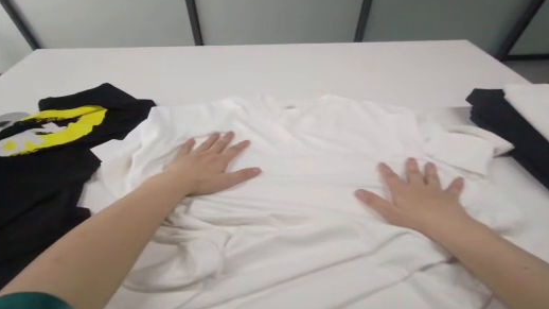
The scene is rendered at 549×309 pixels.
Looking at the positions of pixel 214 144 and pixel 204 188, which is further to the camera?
pixel 214 144

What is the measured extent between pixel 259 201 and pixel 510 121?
1.440ft

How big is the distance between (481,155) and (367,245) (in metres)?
0.276

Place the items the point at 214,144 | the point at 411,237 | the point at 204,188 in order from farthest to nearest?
the point at 214,144
the point at 204,188
the point at 411,237

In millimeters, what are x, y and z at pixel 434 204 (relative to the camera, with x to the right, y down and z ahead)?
(198, 81, 423)

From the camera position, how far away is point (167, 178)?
1.373 feet

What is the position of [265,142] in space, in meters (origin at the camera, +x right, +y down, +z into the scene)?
(-0.017, -0.027, 0.552)

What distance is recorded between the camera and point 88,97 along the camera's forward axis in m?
0.667

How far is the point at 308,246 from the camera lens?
388 millimetres

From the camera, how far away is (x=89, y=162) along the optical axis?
50.7 centimetres

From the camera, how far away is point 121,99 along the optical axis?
662 millimetres

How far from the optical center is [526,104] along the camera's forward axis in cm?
53.2

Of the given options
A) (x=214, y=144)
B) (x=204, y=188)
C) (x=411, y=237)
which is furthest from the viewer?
(x=214, y=144)

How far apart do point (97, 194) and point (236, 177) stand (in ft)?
0.641

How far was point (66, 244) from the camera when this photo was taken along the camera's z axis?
292 mm

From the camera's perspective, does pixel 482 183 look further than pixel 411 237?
Yes

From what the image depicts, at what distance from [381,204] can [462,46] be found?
0.715 metres

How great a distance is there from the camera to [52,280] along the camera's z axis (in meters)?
0.268

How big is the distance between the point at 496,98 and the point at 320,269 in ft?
1.594

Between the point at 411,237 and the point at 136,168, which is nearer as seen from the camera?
the point at 411,237

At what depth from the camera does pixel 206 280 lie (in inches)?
13.95

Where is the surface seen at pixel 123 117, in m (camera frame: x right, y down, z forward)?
(-0.289, -0.095, 0.613)

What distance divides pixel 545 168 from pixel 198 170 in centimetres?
49.1
